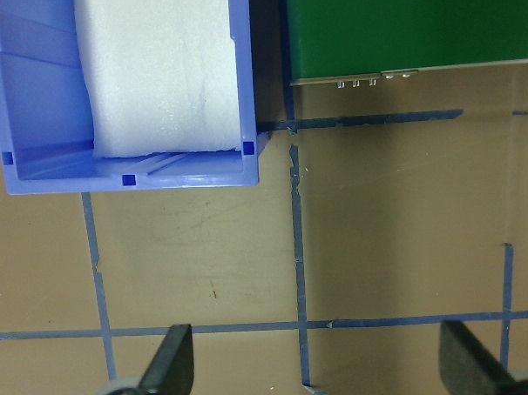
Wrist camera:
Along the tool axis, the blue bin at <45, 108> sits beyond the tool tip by 0.204 m.
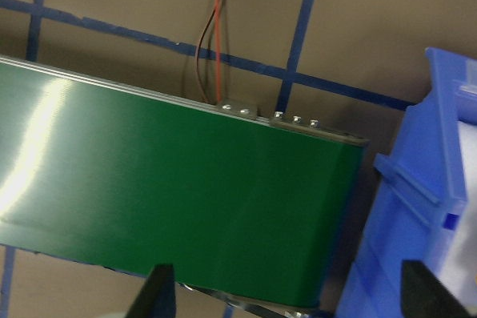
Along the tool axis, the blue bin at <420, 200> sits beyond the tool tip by 0.106 m.
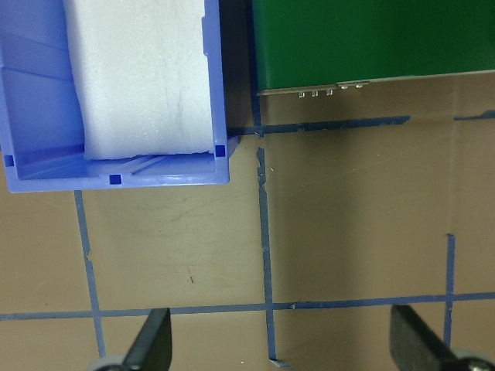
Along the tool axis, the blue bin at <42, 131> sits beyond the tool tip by 0.206 m.
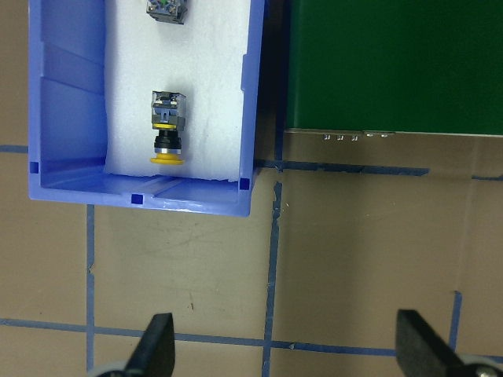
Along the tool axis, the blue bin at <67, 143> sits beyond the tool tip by 0.212 m.
